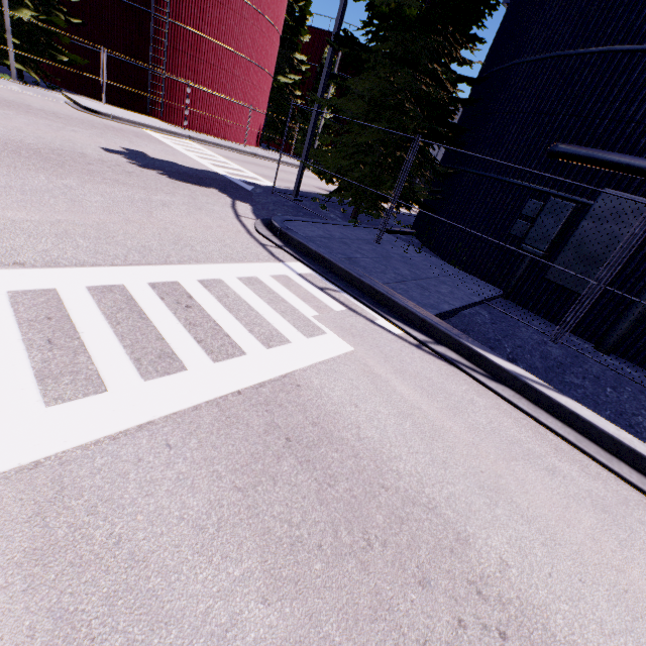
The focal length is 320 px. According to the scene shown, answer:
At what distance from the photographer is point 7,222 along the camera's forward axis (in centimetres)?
470

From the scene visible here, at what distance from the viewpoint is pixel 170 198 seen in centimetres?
825

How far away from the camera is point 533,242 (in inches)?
341

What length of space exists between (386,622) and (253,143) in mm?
35500

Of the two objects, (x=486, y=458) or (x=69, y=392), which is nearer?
(x=69, y=392)

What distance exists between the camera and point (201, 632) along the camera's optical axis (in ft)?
5.54

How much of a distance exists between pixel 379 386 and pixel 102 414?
2.86m

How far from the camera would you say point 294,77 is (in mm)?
32500

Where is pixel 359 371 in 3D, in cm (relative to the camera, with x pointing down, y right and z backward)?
(63, 48, -418)

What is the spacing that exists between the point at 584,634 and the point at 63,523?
11.6ft

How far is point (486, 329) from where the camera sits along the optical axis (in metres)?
6.83

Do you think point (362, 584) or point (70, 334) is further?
point (70, 334)

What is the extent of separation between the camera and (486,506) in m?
2.95

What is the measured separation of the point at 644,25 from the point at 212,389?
11.5m

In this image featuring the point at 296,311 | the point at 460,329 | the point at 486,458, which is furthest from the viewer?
the point at 460,329

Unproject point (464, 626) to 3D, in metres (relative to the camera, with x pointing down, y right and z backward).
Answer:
(1.95, 0.91, -2.08)

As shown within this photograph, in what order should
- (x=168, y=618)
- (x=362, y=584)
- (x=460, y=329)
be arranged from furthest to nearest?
1. (x=460, y=329)
2. (x=362, y=584)
3. (x=168, y=618)

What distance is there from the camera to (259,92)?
28516 mm

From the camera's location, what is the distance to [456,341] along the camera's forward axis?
17.8ft

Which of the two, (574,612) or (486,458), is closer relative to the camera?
(574,612)

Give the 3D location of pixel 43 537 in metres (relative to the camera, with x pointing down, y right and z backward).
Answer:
(1.21, -1.57, -1.82)

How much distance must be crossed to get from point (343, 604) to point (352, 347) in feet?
9.89

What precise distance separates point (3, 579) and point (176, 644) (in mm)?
932
